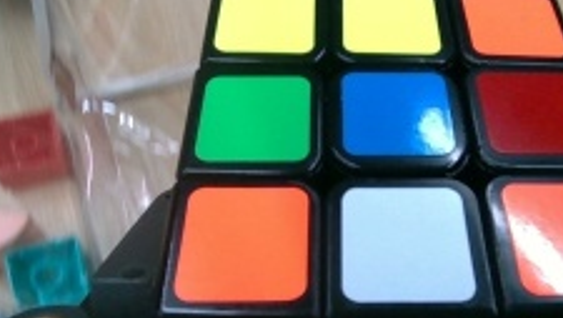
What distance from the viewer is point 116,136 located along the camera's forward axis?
1.030ft

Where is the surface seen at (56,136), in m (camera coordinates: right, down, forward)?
(-0.112, -0.011, 0.285)

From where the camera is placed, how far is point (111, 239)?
28.6cm

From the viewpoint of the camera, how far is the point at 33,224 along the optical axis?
26.5 cm

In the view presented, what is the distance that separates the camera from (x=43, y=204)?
0.292 metres

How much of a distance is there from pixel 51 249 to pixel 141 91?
0.359 feet

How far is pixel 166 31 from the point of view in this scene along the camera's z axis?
353 millimetres

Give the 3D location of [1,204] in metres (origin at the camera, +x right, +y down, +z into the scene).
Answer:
(-0.142, 0.023, 0.290)

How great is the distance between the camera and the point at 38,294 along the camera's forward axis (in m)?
0.254

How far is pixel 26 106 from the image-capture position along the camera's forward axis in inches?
12.55

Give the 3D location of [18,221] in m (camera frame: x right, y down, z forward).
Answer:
(-0.117, 0.028, 0.254)

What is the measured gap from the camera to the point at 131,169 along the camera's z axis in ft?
1.003

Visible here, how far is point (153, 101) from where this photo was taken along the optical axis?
0.327m
